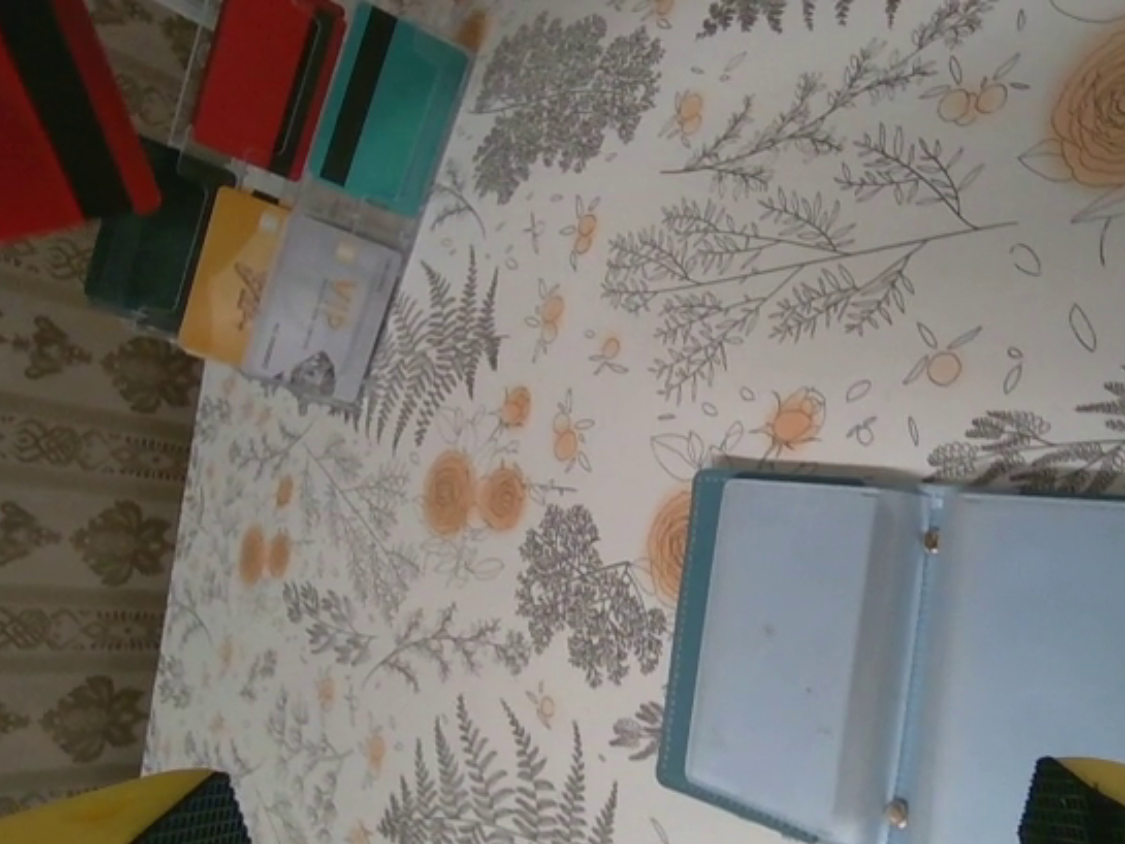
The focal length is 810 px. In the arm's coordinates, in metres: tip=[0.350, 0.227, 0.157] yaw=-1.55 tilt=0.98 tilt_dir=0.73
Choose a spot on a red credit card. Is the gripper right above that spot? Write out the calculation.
Red credit card: at (275, 46)
Going straight down, the gripper lands at: (1025, 741)
Gap right in the picture ≈ -0.291 m
Gap up in the picture ≈ 0.336 m
Picture right, in the arm's axes = (cos(yaw), sin(yaw)) = (cos(-1.55), sin(-1.55)) = (0.021, -1.000)
Picture up, in the arm's axes = (-sin(yaw), cos(yaw)) = (1.000, 0.021)
Move = gap right × picture right + gap up × picture up = -0.291 × (0.021, -1.000) + 0.336 × (1.000, 0.021) = (0.330, 0.298) m
New position = tip + move = (0.350, 0.227) + (0.330, 0.298) = (0.680, 0.525) m
Length of the move = √(0.330² + 0.298²) = 0.445 m
Lined up (within 0.02 m)? 0.445 ≥ 0.02, so no
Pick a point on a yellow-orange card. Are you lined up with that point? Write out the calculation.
Yellow-orange card: at (242, 236)
Going straight down, the gripper lands at: (1025, 741)
Gap right in the picture ≈ -0.322 m
Gap up in the picture ≈ 0.243 m
Picture right, in the arm's axes = (cos(yaw), sin(yaw)) = (cos(-1.55), sin(-1.55)) = (0.021, -1.000)
Picture up, in the arm's axes = (-sin(yaw), cos(yaw)) = (1.000, 0.021)
Move = gap right × picture right + gap up × picture up = -0.322 × (0.021, -1.000) + 0.243 × (1.000, 0.021) = (0.236, 0.327) m
New position = tip + move = (0.350, 0.227) + (0.236, 0.327) = (0.586, 0.554) m
Length of the move = √(0.236² + 0.327²) = 0.403 m
Lined up (within 0.02 m)? 0.403 ≥ 0.02, so no
